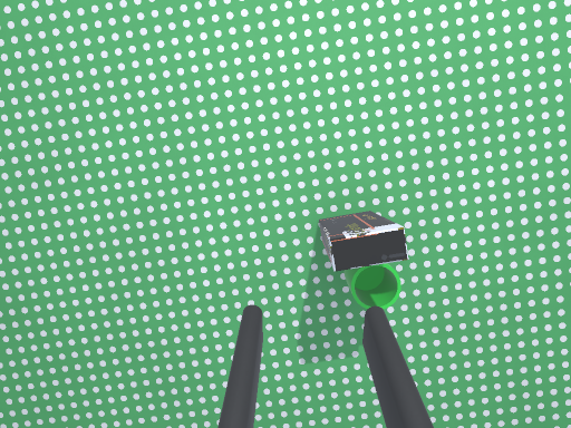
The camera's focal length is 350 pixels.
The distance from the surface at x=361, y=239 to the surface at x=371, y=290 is 0.093 meters.
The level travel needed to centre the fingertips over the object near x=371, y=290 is 0.044 meters.
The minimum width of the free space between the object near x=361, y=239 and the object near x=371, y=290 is 0.011 meters.
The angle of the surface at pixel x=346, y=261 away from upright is 90°.
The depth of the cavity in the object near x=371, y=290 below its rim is 0.032 meters.
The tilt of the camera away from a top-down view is 7°.
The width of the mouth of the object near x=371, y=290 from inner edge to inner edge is 0.027 meters.
